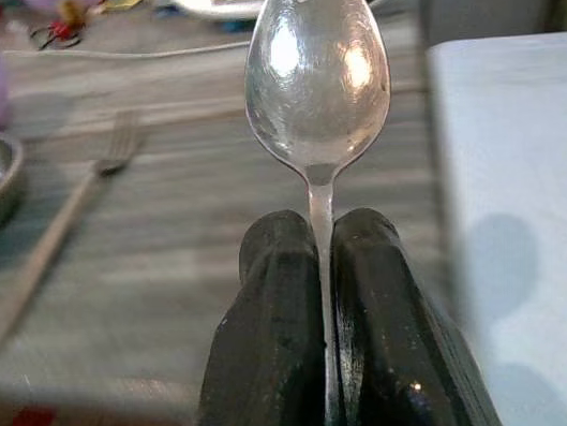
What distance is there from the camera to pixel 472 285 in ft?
0.562

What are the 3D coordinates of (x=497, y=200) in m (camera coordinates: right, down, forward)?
(0.102, -0.006, 0.206)

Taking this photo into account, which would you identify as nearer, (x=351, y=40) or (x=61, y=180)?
(x=351, y=40)

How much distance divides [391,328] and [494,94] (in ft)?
0.891

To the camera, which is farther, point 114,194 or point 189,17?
point 189,17

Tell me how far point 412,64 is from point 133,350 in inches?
10.77

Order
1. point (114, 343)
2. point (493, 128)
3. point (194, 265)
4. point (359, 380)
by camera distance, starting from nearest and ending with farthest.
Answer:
1. point (359, 380)
2. point (114, 343)
3. point (194, 265)
4. point (493, 128)

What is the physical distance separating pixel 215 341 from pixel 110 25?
0.584 m

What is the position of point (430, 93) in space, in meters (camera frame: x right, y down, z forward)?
(0.101, -0.082, 0.295)

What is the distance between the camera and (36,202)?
259 millimetres

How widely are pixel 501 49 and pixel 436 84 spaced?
0.074 metres

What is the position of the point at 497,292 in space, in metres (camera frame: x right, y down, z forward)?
(0.083, 0.031, 0.167)

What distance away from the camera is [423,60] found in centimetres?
33.4

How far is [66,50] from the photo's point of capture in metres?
0.493

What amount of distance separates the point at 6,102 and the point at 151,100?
0.118 metres

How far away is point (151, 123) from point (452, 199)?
21.6 centimetres

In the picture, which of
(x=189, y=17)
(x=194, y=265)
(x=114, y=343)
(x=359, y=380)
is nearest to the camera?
(x=359, y=380)

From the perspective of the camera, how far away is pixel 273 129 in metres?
0.121

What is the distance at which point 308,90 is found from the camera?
0.116m

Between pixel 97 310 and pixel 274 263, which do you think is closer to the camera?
pixel 274 263

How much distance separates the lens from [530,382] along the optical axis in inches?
5.47

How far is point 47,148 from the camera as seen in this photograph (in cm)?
31.1

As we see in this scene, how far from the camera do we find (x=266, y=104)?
0.395 ft
